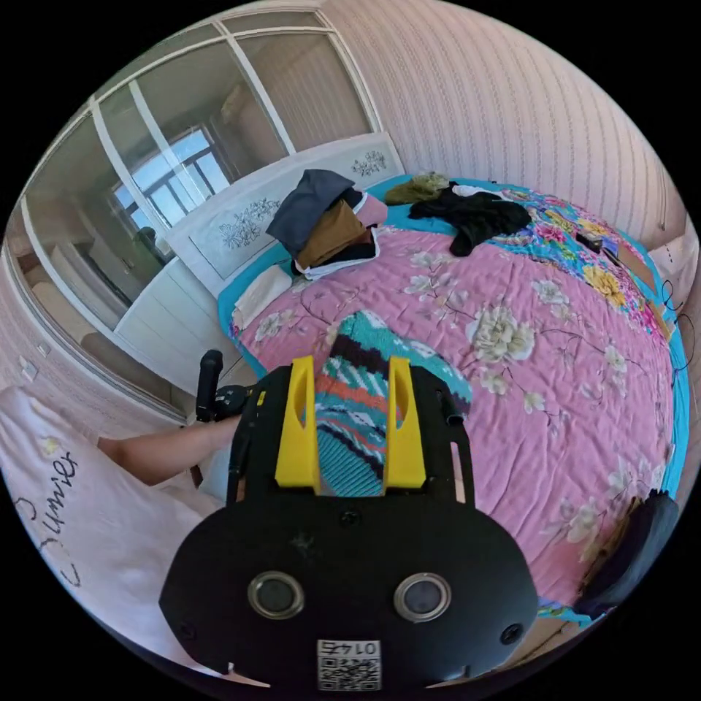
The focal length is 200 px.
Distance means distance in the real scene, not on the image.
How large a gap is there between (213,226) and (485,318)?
1342 mm

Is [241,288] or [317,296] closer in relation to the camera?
[317,296]

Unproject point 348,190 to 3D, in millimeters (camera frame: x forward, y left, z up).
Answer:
(531, 11, 542)

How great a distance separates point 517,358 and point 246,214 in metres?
1.406

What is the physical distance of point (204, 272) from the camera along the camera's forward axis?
3.081 ft

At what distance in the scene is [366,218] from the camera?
0.603 metres

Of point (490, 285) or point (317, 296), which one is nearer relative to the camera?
point (490, 285)

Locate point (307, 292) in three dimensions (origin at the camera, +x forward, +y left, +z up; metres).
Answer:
(0.741, 0.171, 0.247)

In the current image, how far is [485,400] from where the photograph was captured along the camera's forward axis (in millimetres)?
358

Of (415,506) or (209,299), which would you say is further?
(209,299)

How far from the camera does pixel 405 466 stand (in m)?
0.063

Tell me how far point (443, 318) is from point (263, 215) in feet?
3.863

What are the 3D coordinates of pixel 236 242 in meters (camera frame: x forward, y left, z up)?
(0.974, 0.679, 0.672)

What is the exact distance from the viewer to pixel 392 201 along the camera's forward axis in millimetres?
1020

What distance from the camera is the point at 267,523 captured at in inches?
1.62

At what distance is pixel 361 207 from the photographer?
22.60 inches

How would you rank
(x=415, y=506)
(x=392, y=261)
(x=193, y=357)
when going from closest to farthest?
(x=415, y=506) < (x=392, y=261) < (x=193, y=357)

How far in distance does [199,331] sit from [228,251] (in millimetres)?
618

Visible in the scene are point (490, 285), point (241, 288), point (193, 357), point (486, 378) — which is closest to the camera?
point (486, 378)

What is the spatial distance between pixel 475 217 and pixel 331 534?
1.050 m

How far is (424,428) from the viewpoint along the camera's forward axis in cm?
7.4

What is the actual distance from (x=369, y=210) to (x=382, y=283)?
0.265m

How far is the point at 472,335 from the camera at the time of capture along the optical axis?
459mm
